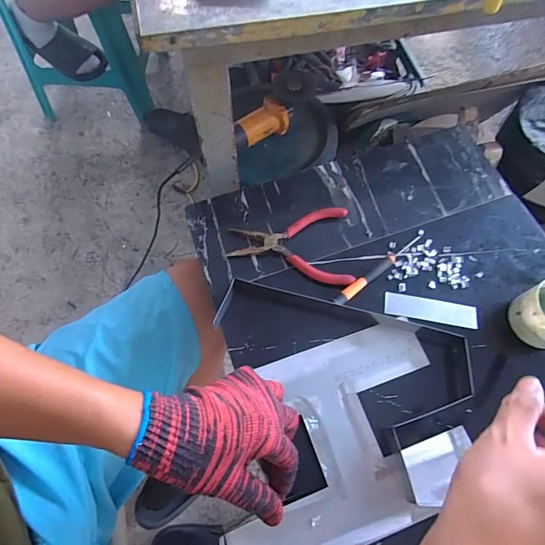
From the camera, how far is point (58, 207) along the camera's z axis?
115.3cm

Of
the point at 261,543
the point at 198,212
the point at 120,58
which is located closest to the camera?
the point at 261,543

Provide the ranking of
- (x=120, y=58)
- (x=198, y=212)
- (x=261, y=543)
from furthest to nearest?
(x=120, y=58) → (x=198, y=212) → (x=261, y=543)

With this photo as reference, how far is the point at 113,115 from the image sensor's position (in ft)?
4.26

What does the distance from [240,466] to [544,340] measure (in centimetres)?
33.0

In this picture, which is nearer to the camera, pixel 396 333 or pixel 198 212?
pixel 396 333

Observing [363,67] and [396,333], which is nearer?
[396,333]

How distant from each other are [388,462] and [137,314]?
1.083 feet

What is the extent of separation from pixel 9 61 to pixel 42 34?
51.6 cm

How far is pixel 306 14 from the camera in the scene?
365 millimetres

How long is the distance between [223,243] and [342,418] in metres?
0.24

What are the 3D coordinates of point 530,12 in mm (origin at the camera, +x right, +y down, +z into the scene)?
(312, -315, 456)

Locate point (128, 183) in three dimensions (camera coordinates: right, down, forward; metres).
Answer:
(-0.455, -0.281, 1.192)

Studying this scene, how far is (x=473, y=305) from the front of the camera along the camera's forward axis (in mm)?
427

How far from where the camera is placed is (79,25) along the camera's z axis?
4.315ft

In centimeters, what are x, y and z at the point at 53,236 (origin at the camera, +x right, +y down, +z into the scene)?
(-64.8, -10.7, 111.5)

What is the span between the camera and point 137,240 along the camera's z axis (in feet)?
3.62

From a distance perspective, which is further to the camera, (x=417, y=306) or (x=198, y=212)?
(x=198, y=212)

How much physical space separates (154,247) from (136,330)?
0.68 meters

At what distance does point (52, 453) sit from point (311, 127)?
0.77 metres

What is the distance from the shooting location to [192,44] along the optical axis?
359mm

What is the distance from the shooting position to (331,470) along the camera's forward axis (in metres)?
0.36

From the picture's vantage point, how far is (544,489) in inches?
8.58
